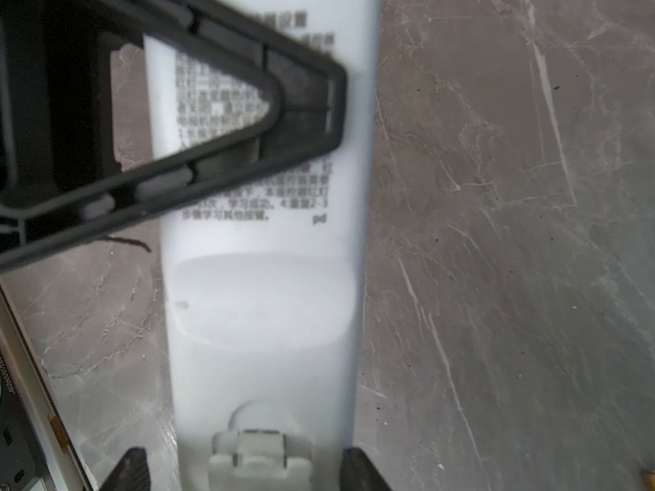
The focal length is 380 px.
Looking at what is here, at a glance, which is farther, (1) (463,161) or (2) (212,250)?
(1) (463,161)

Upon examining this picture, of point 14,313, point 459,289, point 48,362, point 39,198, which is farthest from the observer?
point 14,313

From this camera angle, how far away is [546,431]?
0.806 ft

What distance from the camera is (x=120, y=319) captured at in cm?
30.7

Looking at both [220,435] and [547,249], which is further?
[547,249]

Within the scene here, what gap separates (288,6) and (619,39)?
0.348 meters

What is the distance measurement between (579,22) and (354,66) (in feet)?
1.130

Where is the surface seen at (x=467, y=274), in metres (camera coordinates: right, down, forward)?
(0.091, 0.019, 0.282)

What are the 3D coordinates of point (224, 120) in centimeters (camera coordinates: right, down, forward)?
(-2.1, -2.4, 7.5)

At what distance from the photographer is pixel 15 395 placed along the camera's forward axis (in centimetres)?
29.3

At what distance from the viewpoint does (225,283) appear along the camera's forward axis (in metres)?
0.083

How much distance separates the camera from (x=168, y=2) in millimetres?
63

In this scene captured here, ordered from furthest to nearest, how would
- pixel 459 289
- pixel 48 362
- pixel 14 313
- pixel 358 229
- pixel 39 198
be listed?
pixel 14 313 > pixel 48 362 > pixel 459 289 > pixel 358 229 > pixel 39 198

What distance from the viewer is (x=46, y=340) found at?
0.310 meters

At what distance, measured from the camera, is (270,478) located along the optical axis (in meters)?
0.087

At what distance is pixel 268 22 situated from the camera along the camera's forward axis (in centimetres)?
7.2

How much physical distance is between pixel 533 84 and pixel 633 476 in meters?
0.246

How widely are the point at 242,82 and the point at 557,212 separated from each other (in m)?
0.272

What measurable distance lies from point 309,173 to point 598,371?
0.813 feet

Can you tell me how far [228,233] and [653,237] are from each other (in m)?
0.291

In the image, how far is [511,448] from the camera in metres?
0.244

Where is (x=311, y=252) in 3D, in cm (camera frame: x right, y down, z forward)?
(-0.4, 0.1, 8.4)
